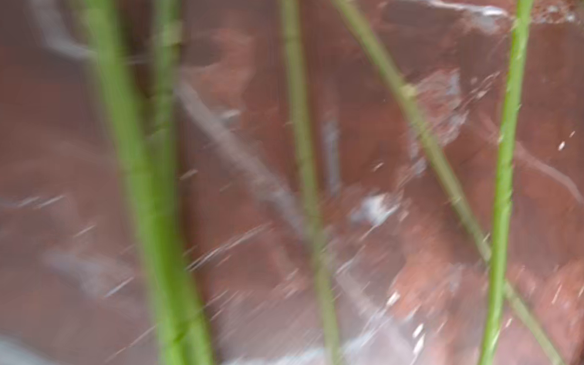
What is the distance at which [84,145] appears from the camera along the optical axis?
15.0 centimetres

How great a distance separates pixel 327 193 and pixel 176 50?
67 millimetres

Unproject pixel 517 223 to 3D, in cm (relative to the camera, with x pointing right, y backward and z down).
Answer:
(8.9, -13.9, 1.6)

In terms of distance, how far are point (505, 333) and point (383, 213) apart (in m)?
0.068

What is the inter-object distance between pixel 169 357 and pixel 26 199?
6.6cm

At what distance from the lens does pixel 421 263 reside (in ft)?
0.471

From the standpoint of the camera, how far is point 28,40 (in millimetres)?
148

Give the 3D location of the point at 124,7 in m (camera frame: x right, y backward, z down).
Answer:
(-0.051, -0.145, -0.053)

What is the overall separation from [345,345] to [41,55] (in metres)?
0.135

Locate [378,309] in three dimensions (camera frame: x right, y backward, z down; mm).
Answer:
(33, -146, 45)

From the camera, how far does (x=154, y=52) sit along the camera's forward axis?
0.475 feet

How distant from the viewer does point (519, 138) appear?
5.40 inches

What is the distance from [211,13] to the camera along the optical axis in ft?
0.469

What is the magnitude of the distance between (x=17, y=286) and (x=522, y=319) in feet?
0.582

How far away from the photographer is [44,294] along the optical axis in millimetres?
154

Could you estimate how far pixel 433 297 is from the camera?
0.144 meters

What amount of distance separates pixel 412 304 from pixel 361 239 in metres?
0.031

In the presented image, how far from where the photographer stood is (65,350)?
15.5 centimetres
